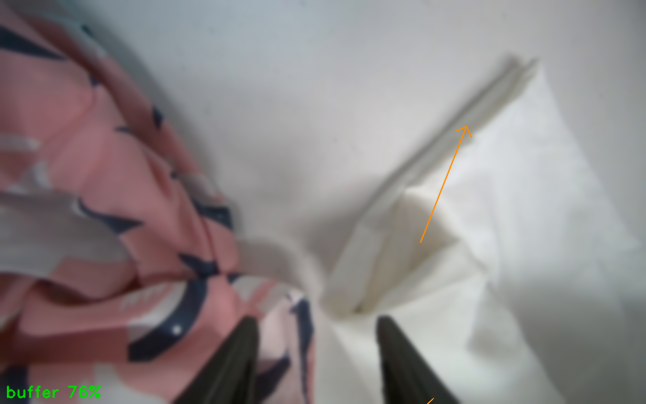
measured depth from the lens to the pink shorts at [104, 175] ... 10.8cm
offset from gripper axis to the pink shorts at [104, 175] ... Left 10.3cm and up 4.8cm
